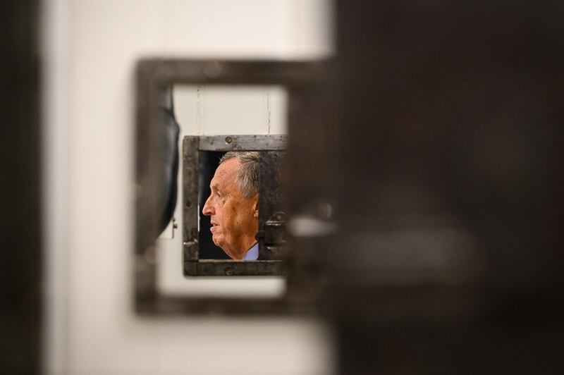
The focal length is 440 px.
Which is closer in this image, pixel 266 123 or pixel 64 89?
pixel 64 89

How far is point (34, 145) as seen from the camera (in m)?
0.44

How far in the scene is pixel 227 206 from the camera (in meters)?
1.24

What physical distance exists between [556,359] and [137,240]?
0.54 metres

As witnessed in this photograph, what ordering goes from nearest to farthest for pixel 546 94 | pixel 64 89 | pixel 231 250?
pixel 546 94, pixel 64 89, pixel 231 250

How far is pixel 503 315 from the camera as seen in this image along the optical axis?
1.12 ft

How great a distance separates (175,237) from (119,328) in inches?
12.6

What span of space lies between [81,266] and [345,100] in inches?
20.7

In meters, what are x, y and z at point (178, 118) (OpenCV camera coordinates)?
(-0.22, -0.15, 0.94)

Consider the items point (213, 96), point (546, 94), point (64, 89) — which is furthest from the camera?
point (213, 96)

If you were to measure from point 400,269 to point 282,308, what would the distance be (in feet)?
0.93

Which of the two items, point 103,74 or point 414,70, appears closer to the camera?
point 414,70

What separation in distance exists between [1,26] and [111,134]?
333 mm

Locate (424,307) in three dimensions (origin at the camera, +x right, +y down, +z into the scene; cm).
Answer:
(11, 9, 34)

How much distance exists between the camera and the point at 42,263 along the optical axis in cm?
46

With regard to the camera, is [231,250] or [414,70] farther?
[231,250]

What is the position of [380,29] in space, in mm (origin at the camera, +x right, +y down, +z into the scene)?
(77, -124, 340)

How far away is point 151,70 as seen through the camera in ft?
2.22

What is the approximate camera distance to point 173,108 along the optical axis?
846mm

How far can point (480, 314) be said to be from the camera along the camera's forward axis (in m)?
0.34

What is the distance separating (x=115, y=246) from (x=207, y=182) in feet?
1.55

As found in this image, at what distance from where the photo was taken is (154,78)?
26.6 inches

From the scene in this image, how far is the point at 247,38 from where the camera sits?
0.69 m
